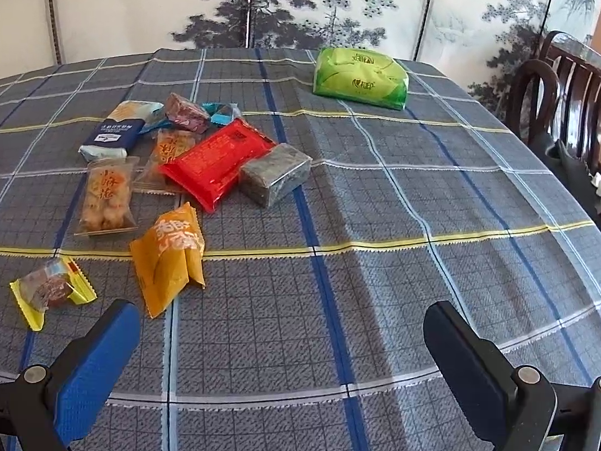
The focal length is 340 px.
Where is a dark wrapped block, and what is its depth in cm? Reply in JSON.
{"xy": [276, 173], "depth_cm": 28.0}
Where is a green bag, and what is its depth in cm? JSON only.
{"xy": [361, 78], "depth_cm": 43.8}
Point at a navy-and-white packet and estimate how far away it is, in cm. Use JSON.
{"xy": [119, 130], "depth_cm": 33.5}
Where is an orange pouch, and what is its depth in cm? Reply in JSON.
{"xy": [169, 258], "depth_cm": 20.0}
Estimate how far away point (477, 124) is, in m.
0.472
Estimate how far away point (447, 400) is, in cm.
16.8
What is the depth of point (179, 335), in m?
0.194
